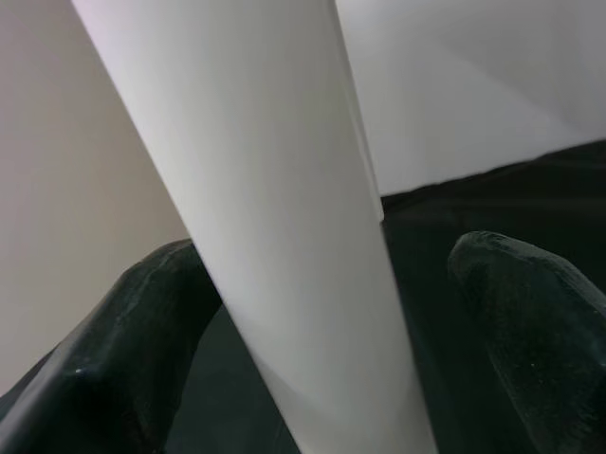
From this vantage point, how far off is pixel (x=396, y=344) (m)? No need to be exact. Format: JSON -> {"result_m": 0.08}
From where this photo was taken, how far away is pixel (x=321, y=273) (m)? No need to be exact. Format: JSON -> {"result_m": 0.06}
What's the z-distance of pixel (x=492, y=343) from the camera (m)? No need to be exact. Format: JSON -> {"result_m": 0.08}
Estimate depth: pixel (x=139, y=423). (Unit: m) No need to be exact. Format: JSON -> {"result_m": 0.06}
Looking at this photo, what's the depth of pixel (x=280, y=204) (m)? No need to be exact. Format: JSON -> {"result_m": 0.06}
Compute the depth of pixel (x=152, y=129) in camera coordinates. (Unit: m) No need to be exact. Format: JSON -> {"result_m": 0.06}
